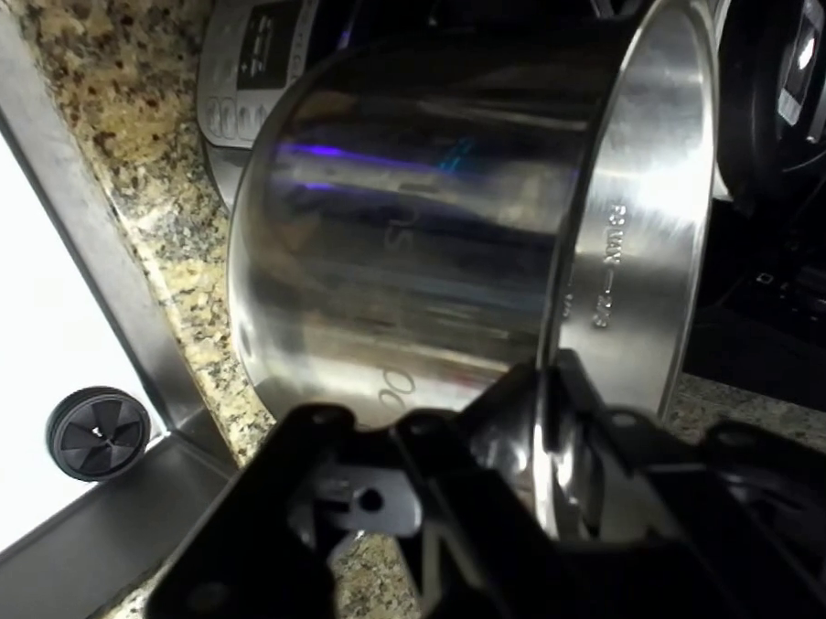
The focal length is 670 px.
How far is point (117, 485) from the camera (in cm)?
61.1
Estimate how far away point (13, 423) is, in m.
0.56
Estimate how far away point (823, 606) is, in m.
0.07
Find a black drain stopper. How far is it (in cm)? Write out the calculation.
Location: (99, 421)
Opposite edges: (77, 391), (119, 474)
Size in pixels = √((119 - 77)² + (474 - 391)²) = 93 px
True size ≈ 8.4 cm
Depth = focal length × true size / size in pixels = 670 × 8.4 / 93 = 60.5 cm
